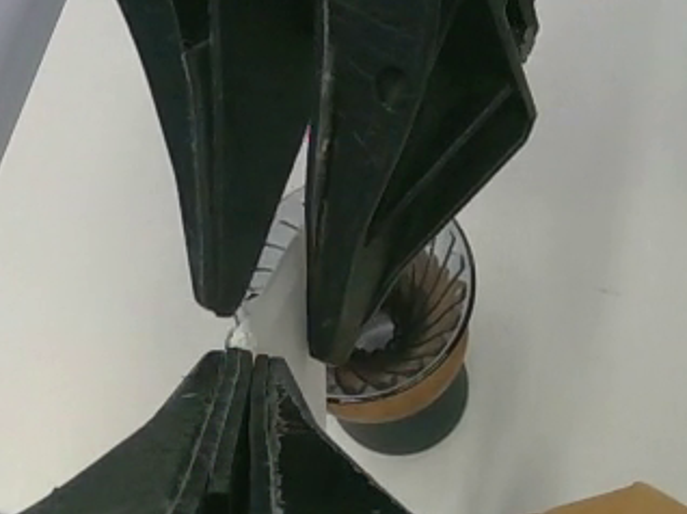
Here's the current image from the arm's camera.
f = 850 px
hey which is further back, point [679, 102] or point [268, 63]
Use a full sentence. Measured from the camera, the farther of point [679, 102] and point [268, 63] is point [679, 102].
What's the distance from my viewpoint to point [407, 363]? In centimeters, please. Round it. Use a full sentence. From the viewpoint of this photo, point [407, 363] is 38 centimeters away.
quick q: point [454, 307] farther from cam than point [150, 493]? Yes
Please give distance of point [618, 461] from point [407, 363]. In centimeters, please. Round it. Use a full sentence. The vector from point [618, 461] to point [407, 363] has a length of 21 centimeters.
Report the depth value at point [618, 461]. In centimeters, please. Round it. Use a full sentence. From the viewpoint of this photo, point [618, 461] is 52 centimeters away.
What's the as-the-crow-flies distance from point [150, 493] to point [454, 307]? In centimeters, please. Round it. Use a full sentence. From point [150, 493] to point [454, 307] it is 30 centimeters.
Depth reading at point [636, 158]? In centimeters, please. Round it. Use a full sentence. Measured from the camera, point [636, 158] is 60 centimeters away.
